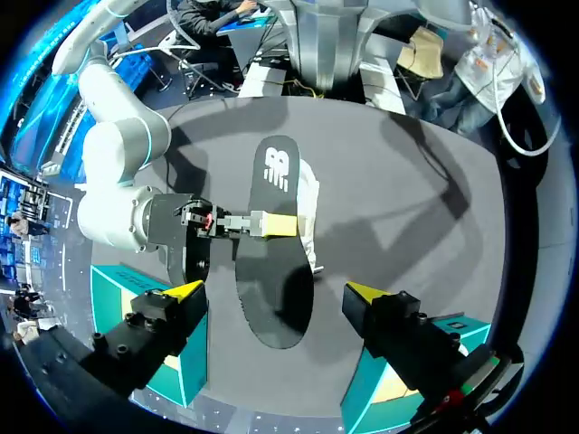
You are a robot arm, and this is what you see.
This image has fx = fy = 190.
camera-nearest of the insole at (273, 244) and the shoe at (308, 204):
The insole
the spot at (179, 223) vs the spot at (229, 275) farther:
The spot at (229, 275)
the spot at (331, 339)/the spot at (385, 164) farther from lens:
The spot at (385, 164)
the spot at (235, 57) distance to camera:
104.5 centimeters
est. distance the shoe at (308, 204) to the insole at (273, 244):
16.4 centimeters
